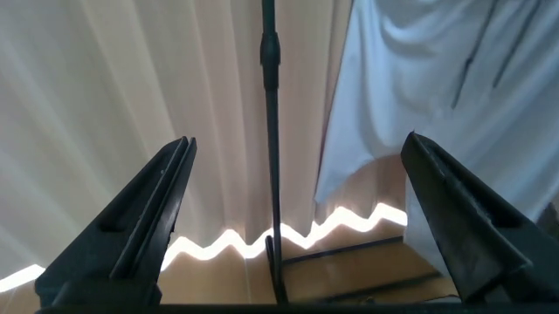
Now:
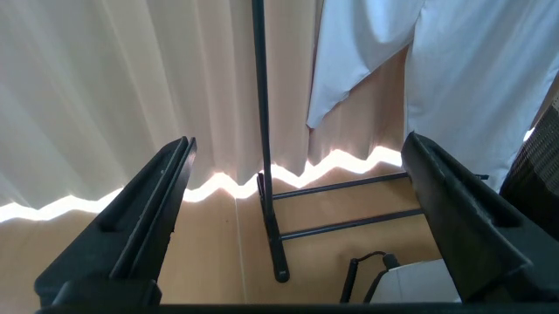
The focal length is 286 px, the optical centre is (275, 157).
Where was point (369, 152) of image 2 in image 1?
[371, 209]
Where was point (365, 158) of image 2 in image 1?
[368, 216]
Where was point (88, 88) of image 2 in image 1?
[110, 174]
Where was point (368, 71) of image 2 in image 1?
[372, 157]
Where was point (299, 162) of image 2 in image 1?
[306, 225]
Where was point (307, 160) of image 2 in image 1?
[314, 221]
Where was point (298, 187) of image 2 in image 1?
[305, 249]
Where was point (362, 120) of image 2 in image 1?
[366, 186]
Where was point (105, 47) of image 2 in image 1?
[127, 143]
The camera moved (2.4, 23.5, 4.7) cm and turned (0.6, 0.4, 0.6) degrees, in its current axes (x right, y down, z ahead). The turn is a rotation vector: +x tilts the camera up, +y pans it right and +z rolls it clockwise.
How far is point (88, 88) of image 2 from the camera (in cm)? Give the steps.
Same point in image 1: (110, 174)
Lens distortion: small
Without the rotation = (110, 174) rotated by (-0.6, -0.4, -0.6) degrees = (107, 179)
Shift in y = 179 - 88 = 91 px
Pixels from centre = 179 - 157 = 22 px
Depth = (focal length * move down - pixels from centre * move ahead) / shift = (286 * 23.5 - 22 * 4.7) / 91 = (6721 - 103.4) / 91 = 6617.6 / 91 = 72.7 cm
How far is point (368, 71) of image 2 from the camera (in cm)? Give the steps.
Same point in image 1: (372, 157)
Lens distortion: small
Without the rotation = (372, 157) rotated by (-0.6, -0.4, -0.6) degrees = (370, 159)
Shift in y = 159 - 71 = 88 px
Pixels from centre = 159 - 157 = 2 px
Depth = (focal length * move down - pixels from centre * move ahead) / shift = (286 * 23.5 - 2 * 4.7) / 88 = (6721 - 9.4) / 88 = 6711.6 / 88 = 76.3 cm
